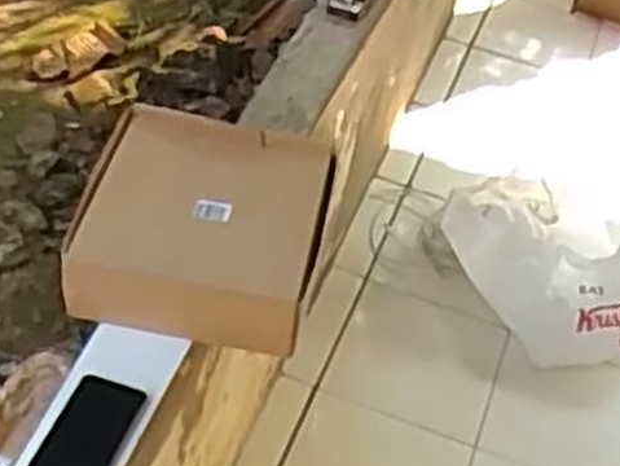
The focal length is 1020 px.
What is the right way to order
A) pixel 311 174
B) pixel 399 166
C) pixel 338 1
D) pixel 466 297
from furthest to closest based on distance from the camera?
1. pixel 399 166
2. pixel 466 297
3. pixel 338 1
4. pixel 311 174

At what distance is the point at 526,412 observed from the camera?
1.873 metres

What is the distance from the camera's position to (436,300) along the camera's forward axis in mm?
2051

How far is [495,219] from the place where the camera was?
6.603 feet

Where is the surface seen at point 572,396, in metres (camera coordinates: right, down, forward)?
(0.493, 0.307, 1.887)

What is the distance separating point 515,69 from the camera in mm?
2871

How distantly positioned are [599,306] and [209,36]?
1234mm

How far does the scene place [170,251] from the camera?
1124 millimetres

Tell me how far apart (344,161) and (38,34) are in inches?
51.96

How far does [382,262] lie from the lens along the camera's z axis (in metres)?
2.089

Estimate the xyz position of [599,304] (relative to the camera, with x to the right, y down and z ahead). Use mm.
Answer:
(546, 135, 1895)

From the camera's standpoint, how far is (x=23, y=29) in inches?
109.85

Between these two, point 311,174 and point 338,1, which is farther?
point 338,1

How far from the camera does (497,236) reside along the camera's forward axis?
77.65 inches

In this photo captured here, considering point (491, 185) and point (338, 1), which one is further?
point (491, 185)

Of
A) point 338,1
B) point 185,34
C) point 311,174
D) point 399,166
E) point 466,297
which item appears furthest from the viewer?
point 185,34

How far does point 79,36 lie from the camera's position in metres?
2.743

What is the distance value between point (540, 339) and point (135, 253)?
1.065m

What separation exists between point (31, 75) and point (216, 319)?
174.3 centimetres

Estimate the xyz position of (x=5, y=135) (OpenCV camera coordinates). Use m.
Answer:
(-0.731, -0.234, 2.497)

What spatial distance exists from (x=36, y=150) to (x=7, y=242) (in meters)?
0.365

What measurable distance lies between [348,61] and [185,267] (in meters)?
0.604

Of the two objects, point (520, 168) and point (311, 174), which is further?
point (520, 168)
